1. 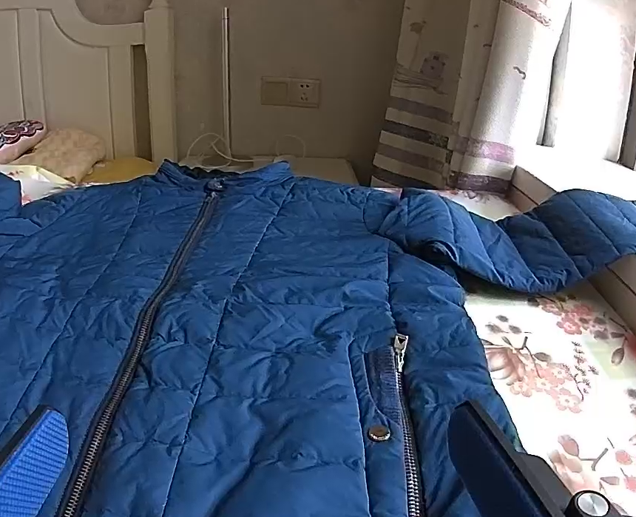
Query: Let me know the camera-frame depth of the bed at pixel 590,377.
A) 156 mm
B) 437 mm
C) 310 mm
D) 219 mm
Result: C
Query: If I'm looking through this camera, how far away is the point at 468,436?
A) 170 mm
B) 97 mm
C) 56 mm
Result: B
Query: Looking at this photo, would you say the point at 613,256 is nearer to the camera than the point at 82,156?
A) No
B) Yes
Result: B
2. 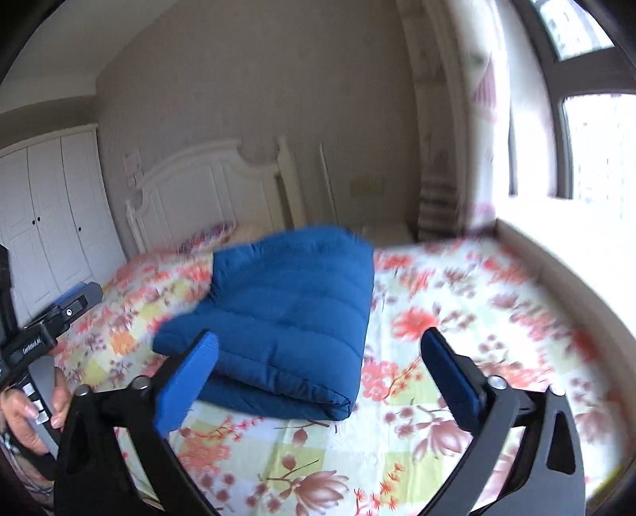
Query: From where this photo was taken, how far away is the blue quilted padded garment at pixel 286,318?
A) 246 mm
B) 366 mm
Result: A
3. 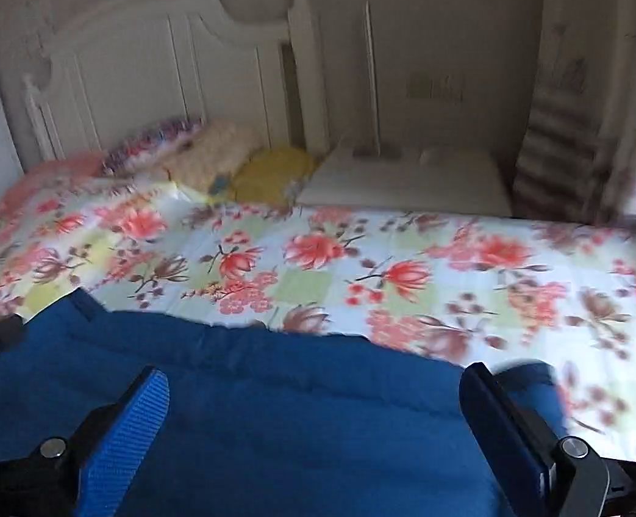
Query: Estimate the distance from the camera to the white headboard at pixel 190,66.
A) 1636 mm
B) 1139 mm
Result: B
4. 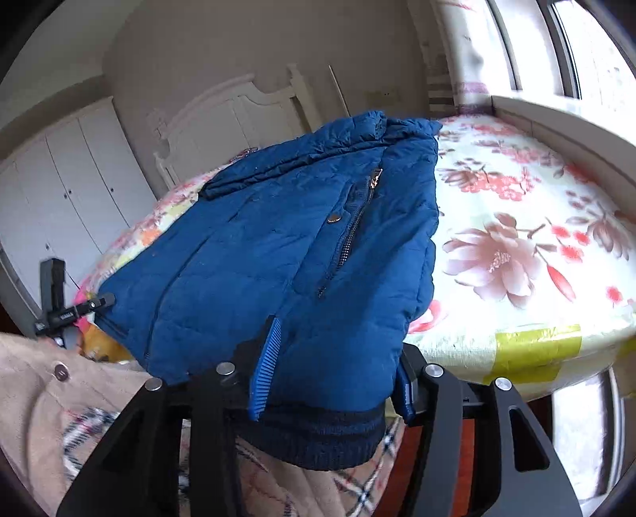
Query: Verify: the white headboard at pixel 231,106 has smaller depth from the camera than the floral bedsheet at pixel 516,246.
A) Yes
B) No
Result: B
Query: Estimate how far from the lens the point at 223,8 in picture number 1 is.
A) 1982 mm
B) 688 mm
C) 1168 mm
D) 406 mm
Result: C
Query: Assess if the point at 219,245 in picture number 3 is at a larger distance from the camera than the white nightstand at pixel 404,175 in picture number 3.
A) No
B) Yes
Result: A
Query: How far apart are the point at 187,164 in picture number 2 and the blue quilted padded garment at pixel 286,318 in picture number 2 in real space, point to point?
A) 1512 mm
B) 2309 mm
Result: A
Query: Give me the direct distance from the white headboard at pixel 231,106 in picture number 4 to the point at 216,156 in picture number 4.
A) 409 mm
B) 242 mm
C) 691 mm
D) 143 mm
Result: A
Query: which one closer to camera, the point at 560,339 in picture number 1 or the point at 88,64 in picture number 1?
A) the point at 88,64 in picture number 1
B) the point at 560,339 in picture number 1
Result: B
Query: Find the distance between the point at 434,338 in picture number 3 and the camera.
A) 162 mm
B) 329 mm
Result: B
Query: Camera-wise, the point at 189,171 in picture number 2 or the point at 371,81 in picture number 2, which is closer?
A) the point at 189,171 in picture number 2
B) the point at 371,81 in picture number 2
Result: B
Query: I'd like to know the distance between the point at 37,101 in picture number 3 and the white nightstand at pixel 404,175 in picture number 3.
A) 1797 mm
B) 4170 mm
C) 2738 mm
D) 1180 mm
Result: A
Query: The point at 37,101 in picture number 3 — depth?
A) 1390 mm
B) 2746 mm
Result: A
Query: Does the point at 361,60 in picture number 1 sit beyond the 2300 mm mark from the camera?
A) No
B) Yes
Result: A
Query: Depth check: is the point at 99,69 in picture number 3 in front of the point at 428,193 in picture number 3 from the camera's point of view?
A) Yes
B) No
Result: B
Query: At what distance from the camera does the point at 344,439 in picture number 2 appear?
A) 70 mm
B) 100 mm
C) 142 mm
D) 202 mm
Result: D
